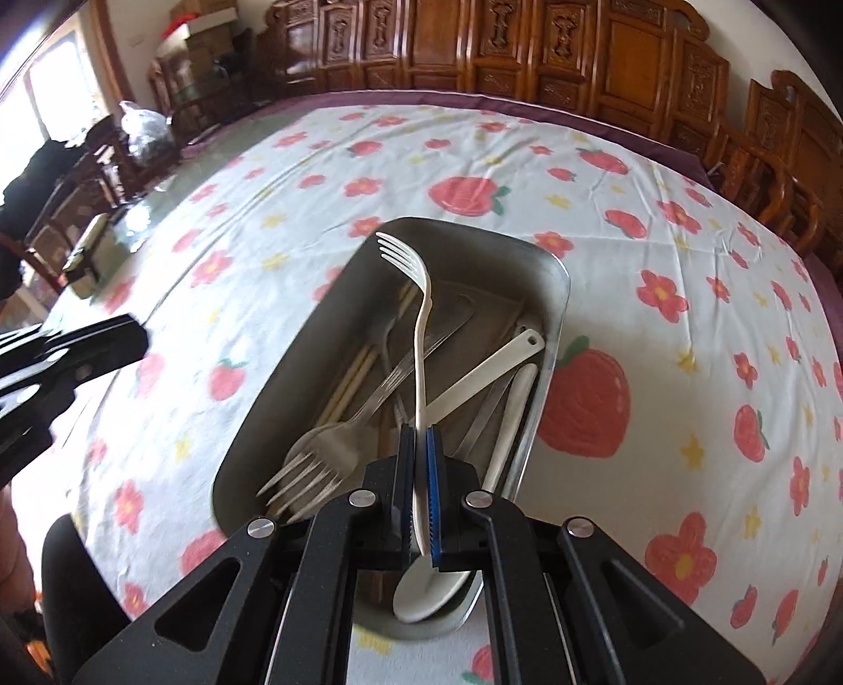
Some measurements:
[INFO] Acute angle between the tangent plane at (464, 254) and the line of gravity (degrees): 1
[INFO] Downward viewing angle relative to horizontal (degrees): 57
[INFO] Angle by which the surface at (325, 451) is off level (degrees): 17
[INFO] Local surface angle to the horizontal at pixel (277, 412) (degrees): 85
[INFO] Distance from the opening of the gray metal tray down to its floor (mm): 51
